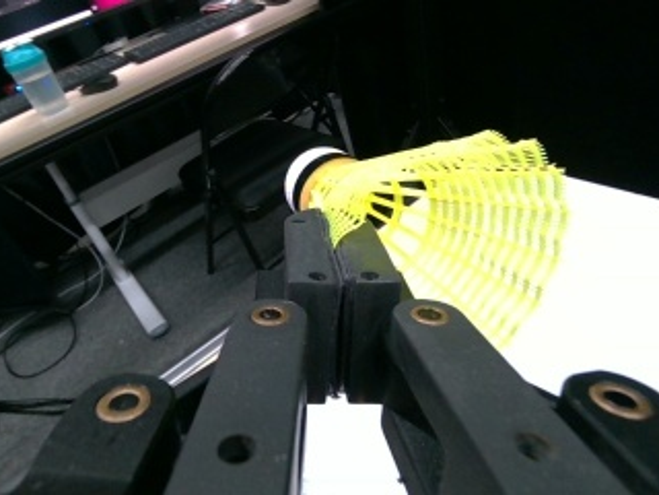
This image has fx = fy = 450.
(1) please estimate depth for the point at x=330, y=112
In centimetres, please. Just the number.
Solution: 132.4
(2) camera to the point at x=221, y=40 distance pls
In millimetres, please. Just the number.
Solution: 1185
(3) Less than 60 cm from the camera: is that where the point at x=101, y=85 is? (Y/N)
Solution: N
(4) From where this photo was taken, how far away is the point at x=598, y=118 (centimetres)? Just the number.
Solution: 116.8
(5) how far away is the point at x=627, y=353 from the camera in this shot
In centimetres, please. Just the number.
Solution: 39.0
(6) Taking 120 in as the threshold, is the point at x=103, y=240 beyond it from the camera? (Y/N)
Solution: N
